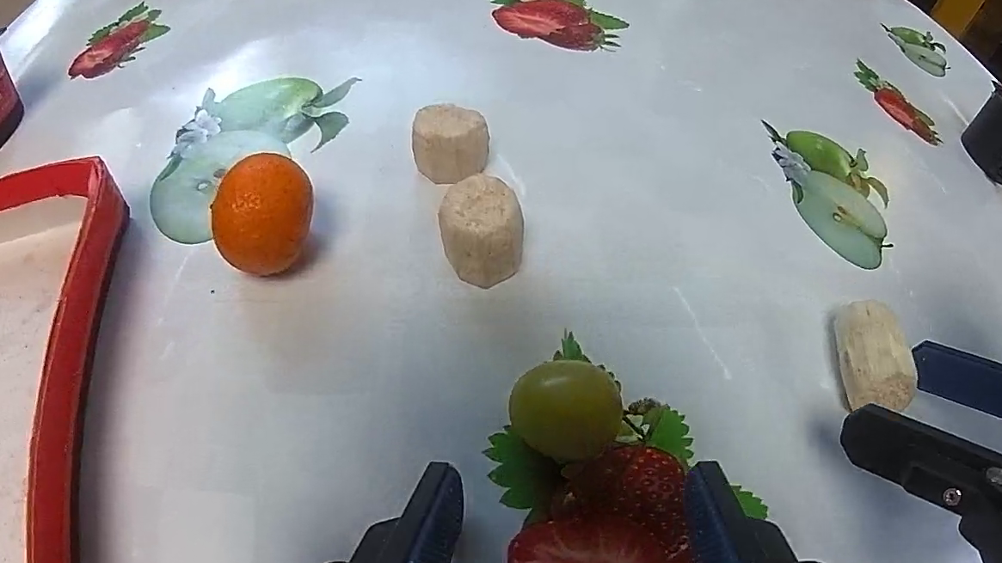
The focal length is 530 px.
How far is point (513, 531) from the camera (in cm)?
12.9
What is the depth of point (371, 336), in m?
0.14
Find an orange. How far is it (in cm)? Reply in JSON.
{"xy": [261, 214], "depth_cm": 12.5}
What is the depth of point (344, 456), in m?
0.13
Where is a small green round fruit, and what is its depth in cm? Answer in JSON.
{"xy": [567, 407], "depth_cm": 12.6}
